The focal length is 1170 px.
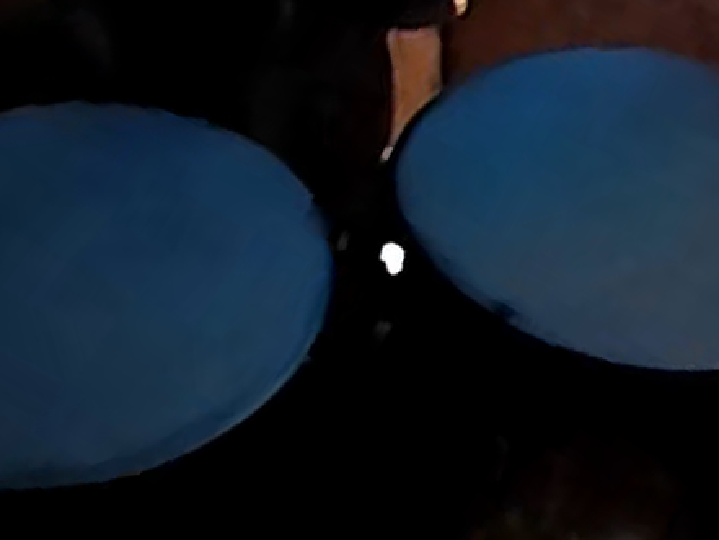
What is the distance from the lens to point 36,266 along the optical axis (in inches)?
34.40

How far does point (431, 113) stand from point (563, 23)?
0.370m

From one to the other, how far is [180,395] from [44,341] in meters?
0.110

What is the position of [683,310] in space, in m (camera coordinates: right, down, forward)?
(0.231, 0.029, 0.832)

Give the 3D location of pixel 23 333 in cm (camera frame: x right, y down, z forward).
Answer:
(-25.3, 4.8, 88.2)

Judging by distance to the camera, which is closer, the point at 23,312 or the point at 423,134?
the point at 23,312

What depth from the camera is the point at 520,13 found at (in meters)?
1.317

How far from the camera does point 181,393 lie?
2.949 ft

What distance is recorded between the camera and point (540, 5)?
1305mm

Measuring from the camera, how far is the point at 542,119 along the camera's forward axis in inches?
36.73

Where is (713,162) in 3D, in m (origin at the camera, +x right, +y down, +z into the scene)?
(0.278, -0.084, 0.921)

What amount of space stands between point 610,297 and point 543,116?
17.7 centimetres

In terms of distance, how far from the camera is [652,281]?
84.3 centimetres

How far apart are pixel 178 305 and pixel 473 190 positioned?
243mm

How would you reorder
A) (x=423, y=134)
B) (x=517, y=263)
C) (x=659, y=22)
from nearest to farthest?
(x=517, y=263) → (x=423, y=134) → (x=659, y=22)

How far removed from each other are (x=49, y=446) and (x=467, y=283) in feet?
1.134

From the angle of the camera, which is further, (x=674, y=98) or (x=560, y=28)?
(x=560, y=28)

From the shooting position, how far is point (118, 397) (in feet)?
2.972

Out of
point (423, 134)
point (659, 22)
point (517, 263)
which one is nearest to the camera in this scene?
point (517, 263)

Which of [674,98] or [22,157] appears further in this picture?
[674,98]

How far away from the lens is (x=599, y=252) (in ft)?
2.807

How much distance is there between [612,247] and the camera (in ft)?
2.811

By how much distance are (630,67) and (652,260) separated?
9.50 inches
